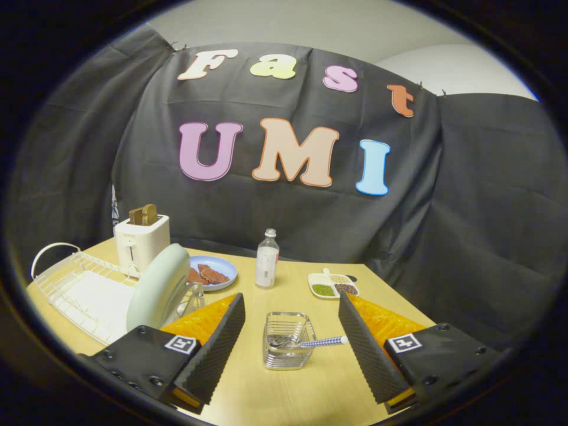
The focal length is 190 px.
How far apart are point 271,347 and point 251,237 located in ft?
2.244

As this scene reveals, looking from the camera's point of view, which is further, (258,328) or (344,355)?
(258,328)

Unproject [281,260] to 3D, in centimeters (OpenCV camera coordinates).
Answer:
(-1.5, 25.4, 88.9)

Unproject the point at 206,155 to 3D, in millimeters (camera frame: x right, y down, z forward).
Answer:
(-345, -295, 780)

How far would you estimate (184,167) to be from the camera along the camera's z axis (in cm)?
78.3

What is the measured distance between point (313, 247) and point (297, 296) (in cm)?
40.8

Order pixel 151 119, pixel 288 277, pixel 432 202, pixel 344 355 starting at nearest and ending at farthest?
pixel 344 355, pixel 288 277, pixel 151 119, pixel 432 202

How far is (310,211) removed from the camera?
862mm

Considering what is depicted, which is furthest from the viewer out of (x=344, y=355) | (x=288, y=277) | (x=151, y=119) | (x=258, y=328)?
(x=151, y=119)

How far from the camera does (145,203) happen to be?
0.799 metres

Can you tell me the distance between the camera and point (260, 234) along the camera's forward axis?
872 mm

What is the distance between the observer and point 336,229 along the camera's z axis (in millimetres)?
868

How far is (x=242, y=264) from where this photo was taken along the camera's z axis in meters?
0.672

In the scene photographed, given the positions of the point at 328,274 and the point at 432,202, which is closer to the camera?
the point at 328,274

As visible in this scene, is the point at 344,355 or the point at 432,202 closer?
the point at 344,355

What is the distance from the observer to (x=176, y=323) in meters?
0.083

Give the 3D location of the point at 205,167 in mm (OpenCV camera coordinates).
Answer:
(-348, -234, 788)

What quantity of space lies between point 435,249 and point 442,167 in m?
0.524

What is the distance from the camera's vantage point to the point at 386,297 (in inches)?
19.16

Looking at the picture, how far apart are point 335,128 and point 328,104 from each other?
15.2 cm

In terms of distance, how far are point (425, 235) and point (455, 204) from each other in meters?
0.271

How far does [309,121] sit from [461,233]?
3.079ft

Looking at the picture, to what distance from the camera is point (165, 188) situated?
2.608ft
